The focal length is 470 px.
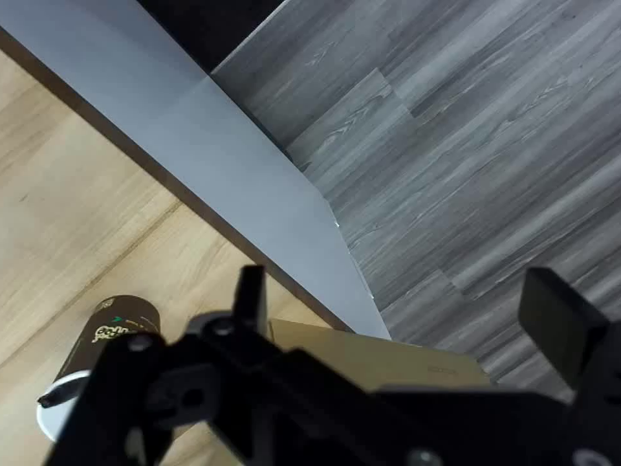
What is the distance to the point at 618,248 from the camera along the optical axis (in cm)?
173.0

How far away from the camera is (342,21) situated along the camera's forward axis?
1.19m

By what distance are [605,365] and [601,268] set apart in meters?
1.96

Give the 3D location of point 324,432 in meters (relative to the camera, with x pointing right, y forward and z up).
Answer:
(0.002, 0.078, -0.033)

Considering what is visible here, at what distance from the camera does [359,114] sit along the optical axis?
52.24 inches

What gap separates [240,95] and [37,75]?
94.9 centimetres

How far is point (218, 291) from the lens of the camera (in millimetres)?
445

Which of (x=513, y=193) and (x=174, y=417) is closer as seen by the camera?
(x=174, y=417)

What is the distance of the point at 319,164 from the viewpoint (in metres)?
1.38

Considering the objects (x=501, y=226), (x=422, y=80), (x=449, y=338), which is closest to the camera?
(x=422, y=80)

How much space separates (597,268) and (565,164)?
0.50 metres

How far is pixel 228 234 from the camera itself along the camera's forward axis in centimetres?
42.7

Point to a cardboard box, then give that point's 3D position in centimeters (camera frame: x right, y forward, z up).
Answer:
[388, 356], at (7.6, 46.2, -12.0)

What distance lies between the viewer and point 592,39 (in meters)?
1.32

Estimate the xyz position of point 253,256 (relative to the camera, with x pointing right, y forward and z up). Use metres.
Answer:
(-0.053, 0.443, -0.022)

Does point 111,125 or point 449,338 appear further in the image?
point 449,338

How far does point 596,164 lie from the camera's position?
1531 mm

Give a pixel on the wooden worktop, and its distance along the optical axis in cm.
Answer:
(19, 213), 37.4 cm

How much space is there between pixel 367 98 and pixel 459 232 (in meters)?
0.57
